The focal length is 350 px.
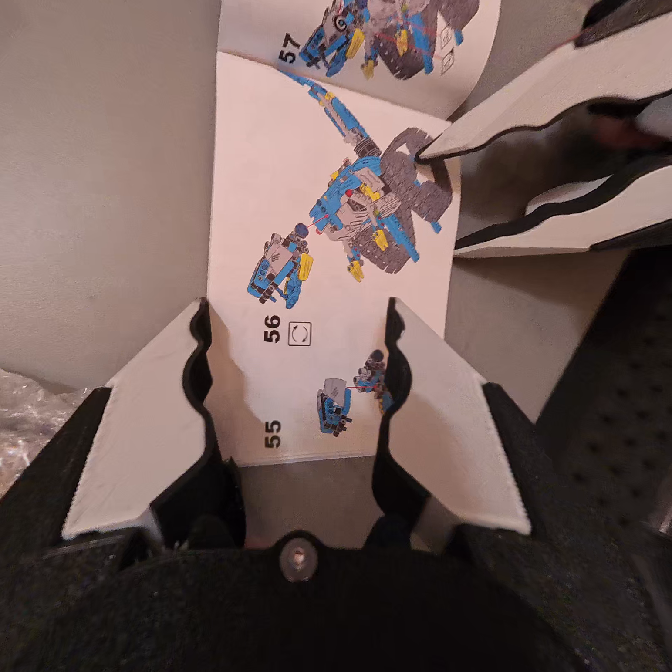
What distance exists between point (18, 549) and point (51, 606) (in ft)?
0.041

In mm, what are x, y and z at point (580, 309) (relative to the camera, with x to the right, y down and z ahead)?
(164, -19, 256)

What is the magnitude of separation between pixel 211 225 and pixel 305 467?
4.73 inches

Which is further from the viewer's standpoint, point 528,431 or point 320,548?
point 528,431

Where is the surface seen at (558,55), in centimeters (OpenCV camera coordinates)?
(8.3, -10.7, 14.1)

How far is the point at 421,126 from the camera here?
0.194 meters

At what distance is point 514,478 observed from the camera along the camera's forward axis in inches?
2.81

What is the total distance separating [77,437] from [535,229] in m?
0.197

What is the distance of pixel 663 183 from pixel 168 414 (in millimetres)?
208

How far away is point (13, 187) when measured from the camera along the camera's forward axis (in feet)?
0.391

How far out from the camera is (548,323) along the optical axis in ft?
0.794

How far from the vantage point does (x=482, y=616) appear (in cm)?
4.9

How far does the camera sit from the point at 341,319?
177 mm

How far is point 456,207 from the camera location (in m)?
0.206

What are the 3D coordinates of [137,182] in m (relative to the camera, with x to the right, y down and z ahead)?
(-0.083, -0.064, 0.138)

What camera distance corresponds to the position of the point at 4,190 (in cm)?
11.8

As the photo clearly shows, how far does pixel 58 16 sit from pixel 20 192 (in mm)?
72

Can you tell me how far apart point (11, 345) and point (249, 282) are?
93 millimetres

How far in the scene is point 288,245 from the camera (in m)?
0.165
